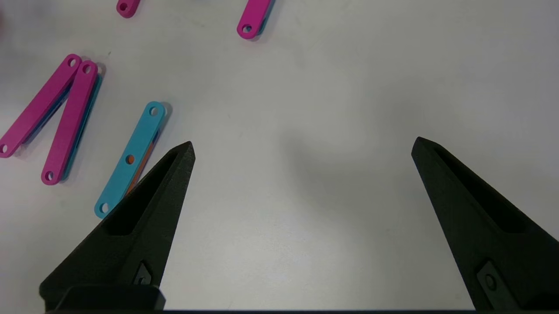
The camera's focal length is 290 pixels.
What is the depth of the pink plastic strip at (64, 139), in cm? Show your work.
Physical span ≈ 12.8 cm
Opposite edges: (49, 184), (91, 61)
Apparent span = √((91 − 49)² + (184 − 61)²) = 130 px
Distance = focal length × physical span / apparent span = 290 × 12.8 / 130 = 28.6 cm
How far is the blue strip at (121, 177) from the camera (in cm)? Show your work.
Physical span ≈ 11.8 cm
Opposite edges: (101, 218), (160, 103)
Apparent span = √((160 − 101)² + (218 − 103)²) = 129 px
Distance = focal length × physical span / apparent span = 290 × 11.8 / 129 = 26.5 cm
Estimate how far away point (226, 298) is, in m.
0.24
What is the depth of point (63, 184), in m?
0.28
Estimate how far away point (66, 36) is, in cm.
30.7
